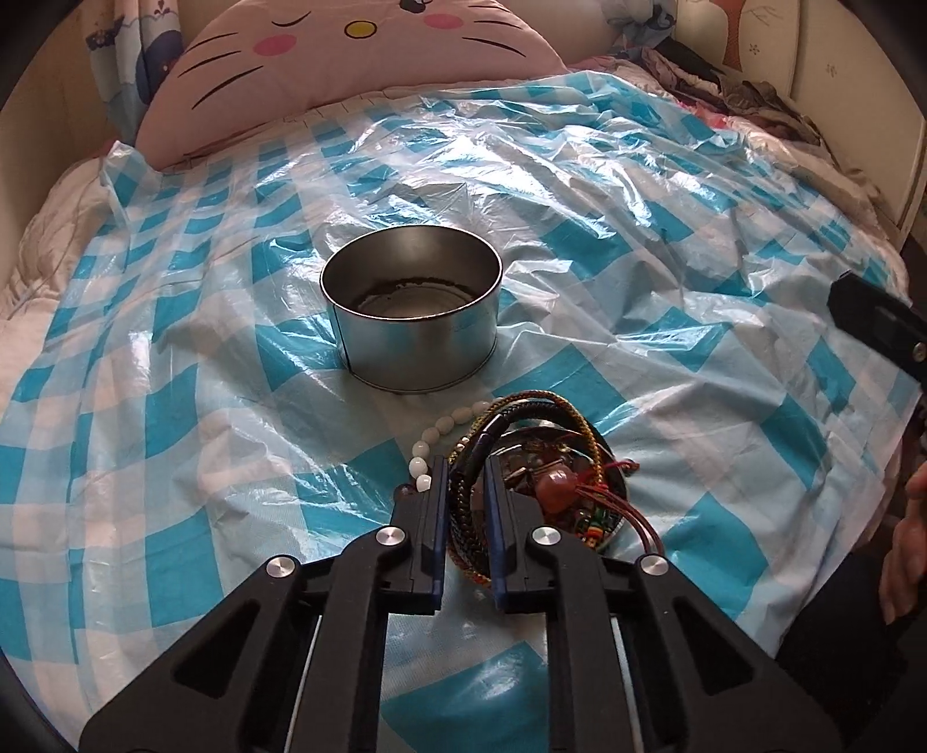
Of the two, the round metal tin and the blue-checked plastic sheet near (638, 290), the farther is the blue-checked plastic sheet.
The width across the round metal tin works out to 82 mm.
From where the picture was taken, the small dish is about 118 mm away.
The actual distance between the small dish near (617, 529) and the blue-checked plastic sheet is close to 176 mm.
